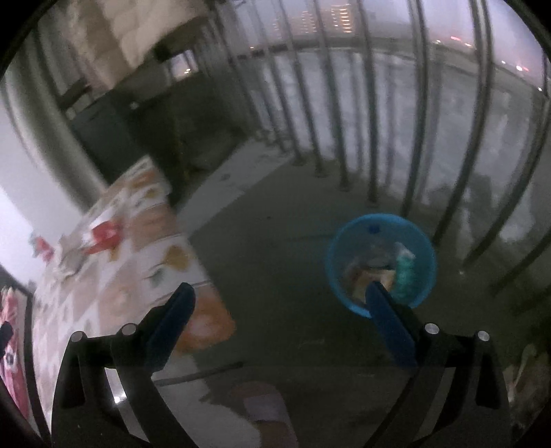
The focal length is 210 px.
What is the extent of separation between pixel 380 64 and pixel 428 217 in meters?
0.517

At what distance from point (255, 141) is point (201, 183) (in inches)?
17.03

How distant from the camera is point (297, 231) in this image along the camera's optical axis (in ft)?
2.482

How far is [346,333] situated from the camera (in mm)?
505

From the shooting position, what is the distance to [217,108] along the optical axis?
1355 mm

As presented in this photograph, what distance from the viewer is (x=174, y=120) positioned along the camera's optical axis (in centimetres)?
117.6

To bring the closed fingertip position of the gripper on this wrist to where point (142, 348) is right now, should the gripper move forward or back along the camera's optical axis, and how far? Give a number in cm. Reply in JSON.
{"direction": "back", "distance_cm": 7.6}

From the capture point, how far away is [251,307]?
62.2 cm

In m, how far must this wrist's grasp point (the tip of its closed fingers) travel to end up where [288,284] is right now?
0.534

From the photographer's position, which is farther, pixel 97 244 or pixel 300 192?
pixel 300 192

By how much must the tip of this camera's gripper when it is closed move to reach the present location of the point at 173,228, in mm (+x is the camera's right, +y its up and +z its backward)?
(-155, 33, -152)

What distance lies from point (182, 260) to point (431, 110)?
64.9cm

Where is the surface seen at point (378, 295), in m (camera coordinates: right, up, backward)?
(0.049, -0.034, -0.092)

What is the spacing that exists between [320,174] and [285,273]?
47.5 cm

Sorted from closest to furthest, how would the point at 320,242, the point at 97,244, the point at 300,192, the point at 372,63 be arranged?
the point at 97,244 < the point at 372,63 < the point at 320,242 < the point at 300,192

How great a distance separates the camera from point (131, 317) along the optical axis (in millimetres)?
198

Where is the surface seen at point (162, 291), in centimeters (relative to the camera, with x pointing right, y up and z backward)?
(-13.5, -7.5, -21.1)

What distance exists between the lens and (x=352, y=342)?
19.04 inches

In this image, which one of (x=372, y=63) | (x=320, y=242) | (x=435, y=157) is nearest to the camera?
(x=372, y=63)

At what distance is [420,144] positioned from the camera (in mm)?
451

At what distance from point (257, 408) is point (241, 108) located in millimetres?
1406

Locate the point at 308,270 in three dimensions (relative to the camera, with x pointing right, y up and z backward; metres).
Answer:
(0.089, -0.138, -0.656)

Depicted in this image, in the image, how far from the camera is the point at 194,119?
1.292 metres

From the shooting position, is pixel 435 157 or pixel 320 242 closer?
pixel 435 157

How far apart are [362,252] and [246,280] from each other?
1.267 ft

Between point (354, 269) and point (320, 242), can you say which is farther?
point (320, 242)

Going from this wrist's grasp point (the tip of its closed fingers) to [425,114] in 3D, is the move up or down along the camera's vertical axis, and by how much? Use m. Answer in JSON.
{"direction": "up", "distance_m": 0.316}
